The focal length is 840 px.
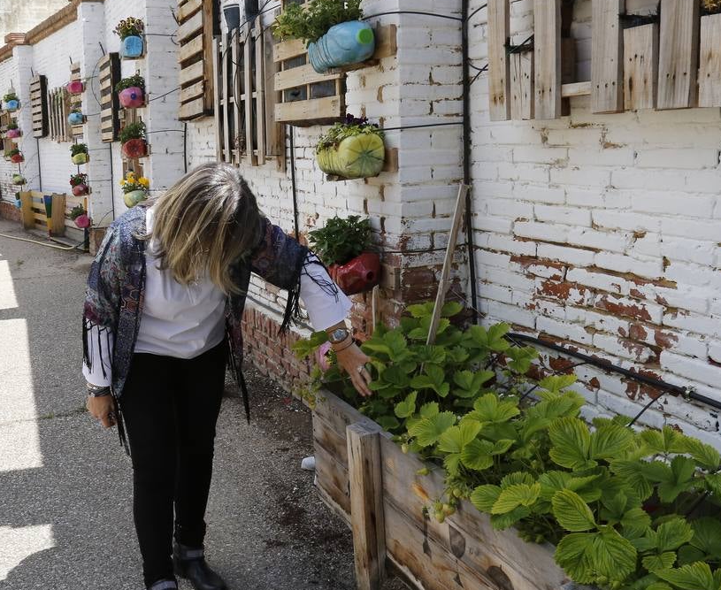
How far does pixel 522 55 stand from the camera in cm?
338

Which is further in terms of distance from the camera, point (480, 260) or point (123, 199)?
point (123, 199)

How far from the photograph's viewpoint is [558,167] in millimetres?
3491

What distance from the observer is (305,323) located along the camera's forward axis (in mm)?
5499

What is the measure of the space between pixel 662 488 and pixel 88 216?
1200cm

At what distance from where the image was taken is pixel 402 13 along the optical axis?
392 cm

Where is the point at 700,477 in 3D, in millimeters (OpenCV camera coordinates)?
(856, 460, 2119)

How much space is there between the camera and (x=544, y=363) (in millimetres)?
3689

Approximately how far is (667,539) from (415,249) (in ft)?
7.99

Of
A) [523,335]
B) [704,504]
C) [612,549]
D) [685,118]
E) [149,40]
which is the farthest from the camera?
[149,40]

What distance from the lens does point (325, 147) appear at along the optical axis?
4287 millimetres

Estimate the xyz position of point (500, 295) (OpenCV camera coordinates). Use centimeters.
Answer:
(66, 0, 396)

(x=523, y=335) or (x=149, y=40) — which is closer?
(x=523, y=335)

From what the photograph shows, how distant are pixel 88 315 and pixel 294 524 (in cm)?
158

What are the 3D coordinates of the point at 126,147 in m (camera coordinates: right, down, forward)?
(-2.49, -1.57, 9.00)

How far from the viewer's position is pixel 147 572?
122 inches

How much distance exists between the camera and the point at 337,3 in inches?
163

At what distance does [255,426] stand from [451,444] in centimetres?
311

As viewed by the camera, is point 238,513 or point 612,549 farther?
point 238,513

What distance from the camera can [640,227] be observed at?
3103 mm

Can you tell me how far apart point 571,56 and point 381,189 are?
3.99 feet

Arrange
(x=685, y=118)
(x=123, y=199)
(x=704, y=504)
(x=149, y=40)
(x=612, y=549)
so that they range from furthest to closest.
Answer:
(x=123, y=199)
(x=149, y=40)
(x=685, y=118)
(x=704, y=504)
(x=612, y=549)

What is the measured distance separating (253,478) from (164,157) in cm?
520
